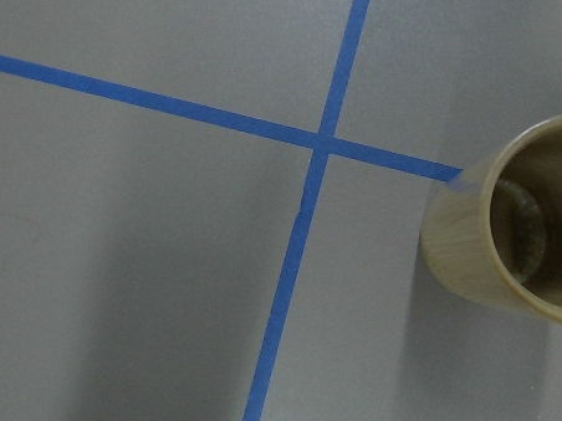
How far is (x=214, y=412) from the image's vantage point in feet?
1.11

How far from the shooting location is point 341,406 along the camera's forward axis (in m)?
0.34

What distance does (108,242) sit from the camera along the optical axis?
1.156ft

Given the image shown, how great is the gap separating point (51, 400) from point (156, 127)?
17.5cm

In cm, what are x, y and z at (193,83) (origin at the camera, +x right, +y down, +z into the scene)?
(-5.4, -7.8, 35.8)

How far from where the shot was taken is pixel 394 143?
1.141ft

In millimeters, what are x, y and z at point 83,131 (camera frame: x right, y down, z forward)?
(-120, -49, 359)

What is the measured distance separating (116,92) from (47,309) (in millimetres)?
138

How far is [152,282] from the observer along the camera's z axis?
349mm

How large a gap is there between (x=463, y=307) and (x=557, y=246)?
0.209 ft

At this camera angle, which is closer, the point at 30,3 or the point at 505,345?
the point at 505,345

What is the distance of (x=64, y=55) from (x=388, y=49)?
0.20 metres

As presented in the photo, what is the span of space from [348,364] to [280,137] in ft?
0.47

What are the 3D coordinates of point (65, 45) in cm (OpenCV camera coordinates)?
(-13.3, -10.2, 36.4)

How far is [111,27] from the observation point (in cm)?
36.4

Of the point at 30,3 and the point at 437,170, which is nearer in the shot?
the point at 437,170

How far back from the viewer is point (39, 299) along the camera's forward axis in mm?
352

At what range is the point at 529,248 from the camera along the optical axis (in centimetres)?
33.3

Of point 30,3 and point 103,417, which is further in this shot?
point 30,3

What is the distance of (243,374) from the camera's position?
341 millimetres
